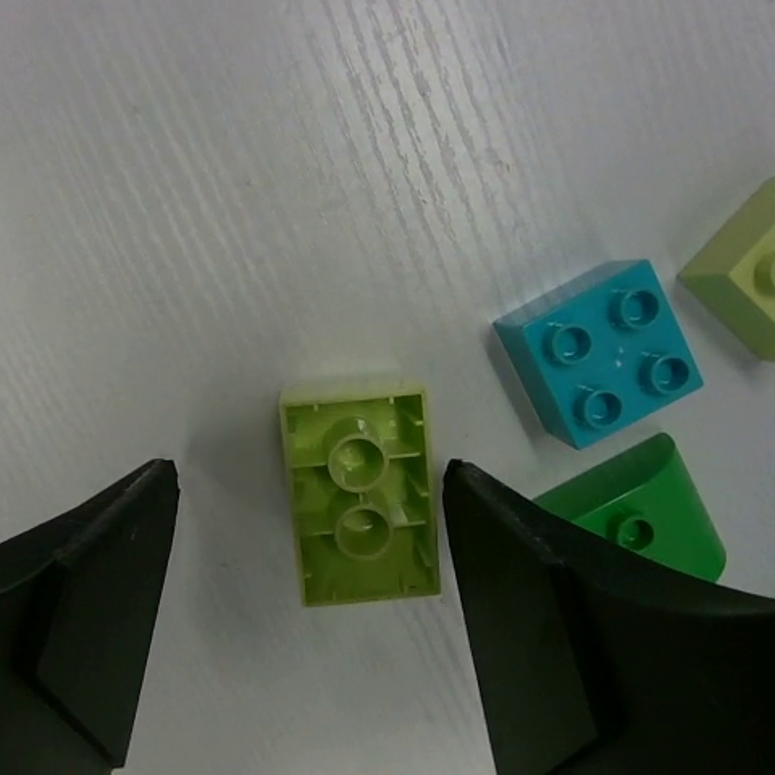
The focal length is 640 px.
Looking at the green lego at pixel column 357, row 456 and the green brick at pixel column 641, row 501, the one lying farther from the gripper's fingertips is the green brick.
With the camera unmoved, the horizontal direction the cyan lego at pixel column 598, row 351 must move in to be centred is left.
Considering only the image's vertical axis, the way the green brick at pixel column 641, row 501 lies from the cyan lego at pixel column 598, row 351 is down.
